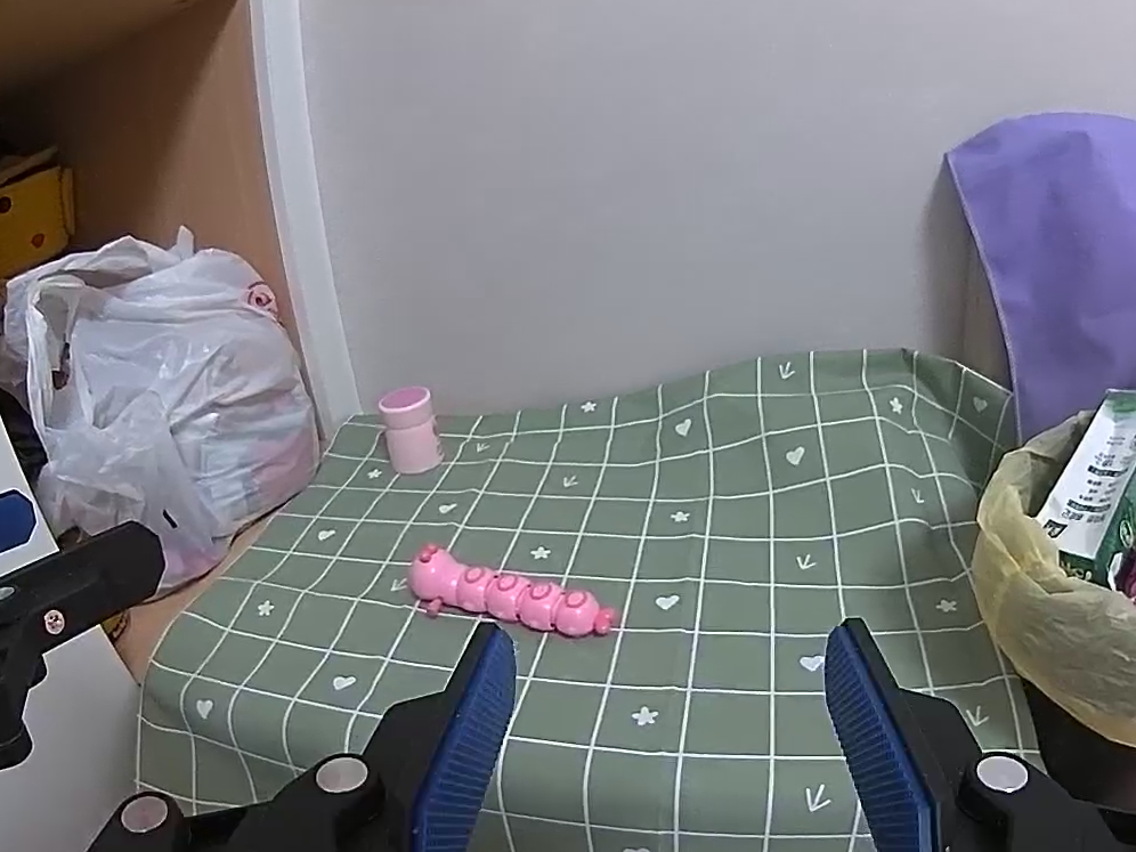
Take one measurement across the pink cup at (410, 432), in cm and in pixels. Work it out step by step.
Real size: about 7.9 cm
Opposite edges: (401, 387), (418, 472)
Apparent size = sqrt((418 - 401)^2 + (472 - 387)^2) = 87 px
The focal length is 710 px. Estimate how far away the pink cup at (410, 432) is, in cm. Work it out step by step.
Distance from the camera = focal length * real size / apparent size = 710 * 7.9 / 87 = 64.5 cm
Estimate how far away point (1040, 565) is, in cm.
30.5
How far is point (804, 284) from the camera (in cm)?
60.5
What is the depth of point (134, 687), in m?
0.376
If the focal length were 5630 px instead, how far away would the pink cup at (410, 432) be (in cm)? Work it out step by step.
Distance from the camera = focal length * real size / apparent size = 5630 * 7.9 / 87 = 511.2 cm
